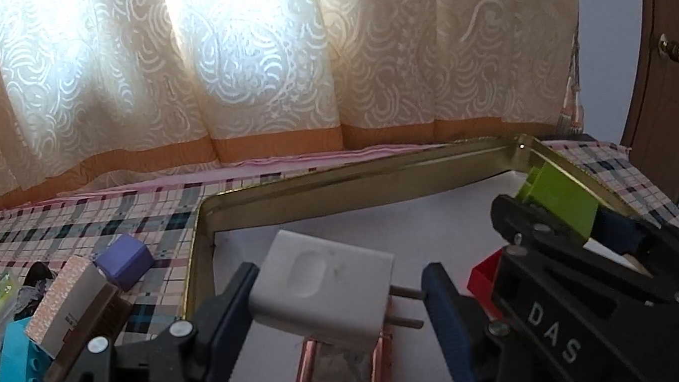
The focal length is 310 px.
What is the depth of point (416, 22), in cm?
26.0
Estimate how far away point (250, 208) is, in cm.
20.8
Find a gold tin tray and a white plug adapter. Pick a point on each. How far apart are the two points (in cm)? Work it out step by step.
Gold tin tray: at (395, 178), depth ≈ 23.8 cm
White plug adapter: at (320, 289), depth ≈ 10.1 cm
Offset in the image plane ≈ 6.6 cm
Depth offset = 23.8 − 10.1 = 13.7 cm
Distance = √(offset in the image plane² + depth offset²) = √(6.6² + 13.7²) = 15.2 cm
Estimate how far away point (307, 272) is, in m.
0.105
